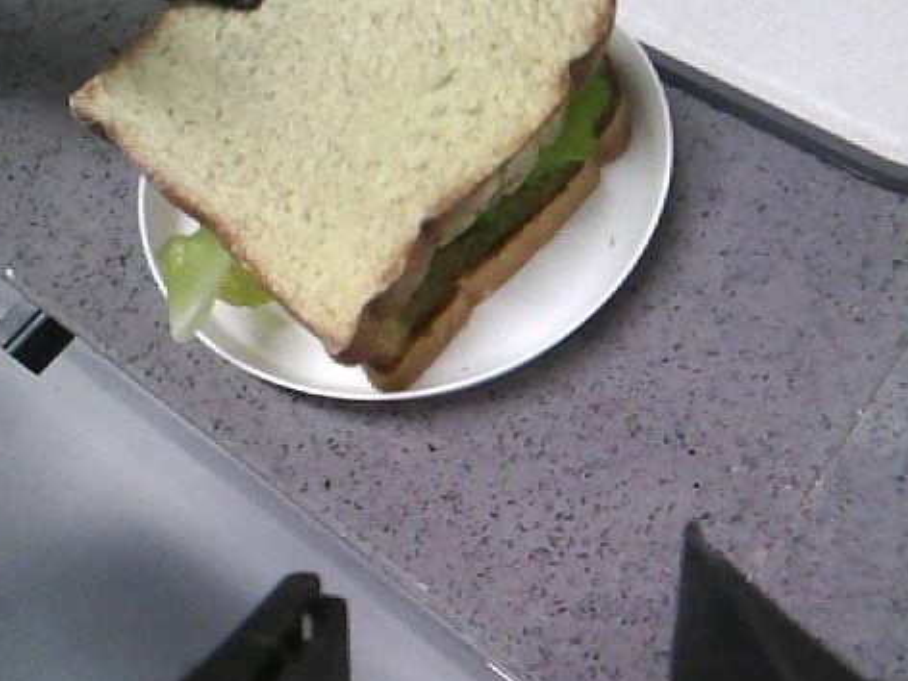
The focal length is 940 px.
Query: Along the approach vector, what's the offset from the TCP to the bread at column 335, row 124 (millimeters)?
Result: Looks like 175 mm.
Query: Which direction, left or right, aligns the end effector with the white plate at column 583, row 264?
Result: The answer is right.
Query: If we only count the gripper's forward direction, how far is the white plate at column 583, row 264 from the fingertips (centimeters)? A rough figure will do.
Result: Still 21 cm.
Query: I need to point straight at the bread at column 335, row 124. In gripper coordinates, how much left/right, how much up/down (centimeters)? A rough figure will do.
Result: It's 5 cm left and 4 cm up in the gripper's frame.
